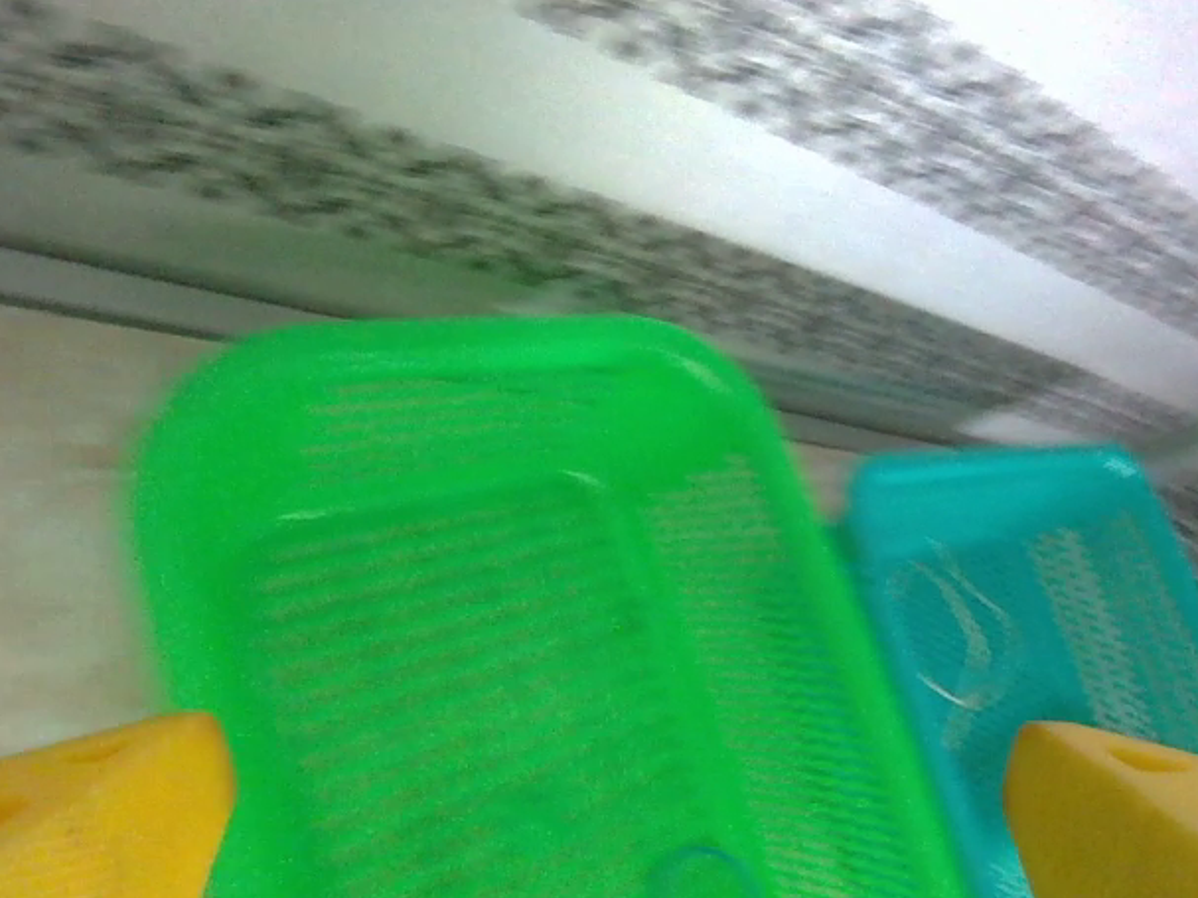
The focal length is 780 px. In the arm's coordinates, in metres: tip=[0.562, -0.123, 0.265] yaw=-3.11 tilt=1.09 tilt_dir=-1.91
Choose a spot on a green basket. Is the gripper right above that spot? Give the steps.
Green basket: pixel (502, 600)
Spot straight below the gripper: (224, 852)
Error right in the image ≈ 0.094 m
Error up in the image ≈ 0.109 m
Image right, in the arm's axes = (cos(yaw), sin(yaw)) = (cos(-3.11), sin(-3.11)) = (-1.000, -0.032)
Image up, in the arm's axes = (-sin(yaw), cos(yaw)) = (0.032, -1.000)
Move = error right × image right + error up × image up = 0.094 × (-1.000, -0.032) + 0.109 × (0.032, -1.000) = (-0.091, -0.112) m
Target = tip + move = (0.562, -0.123) + (-0.091, -0.112) = (0.471, -0.235) m
Distance to move = √((-0.091)² + (-0.112)²) = 0.144 m
Lined up (within 0.02 m)? 0.144 ≥ 0.02, so no
